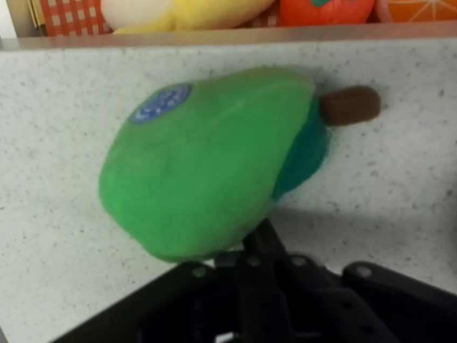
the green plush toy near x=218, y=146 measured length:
3.2 inches.
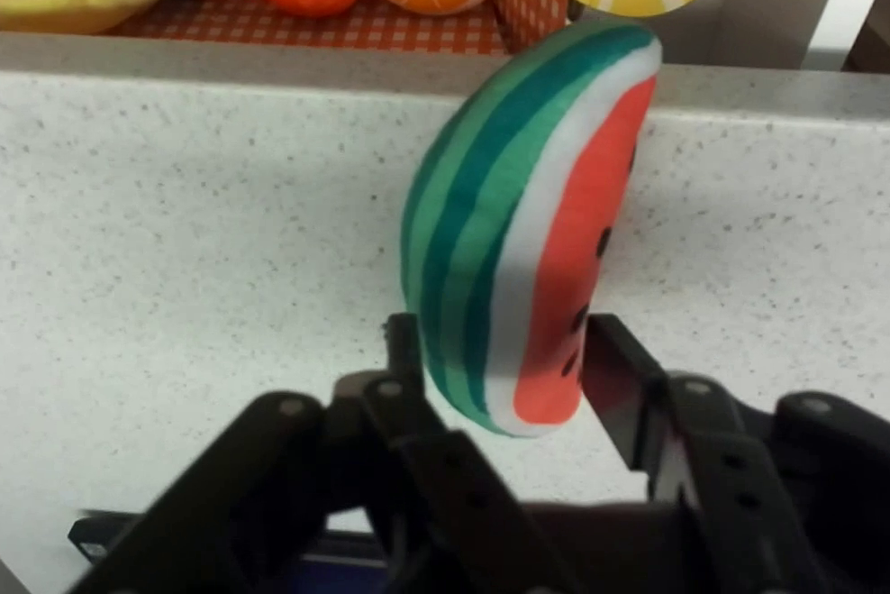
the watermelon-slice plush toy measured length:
4.1 inches.
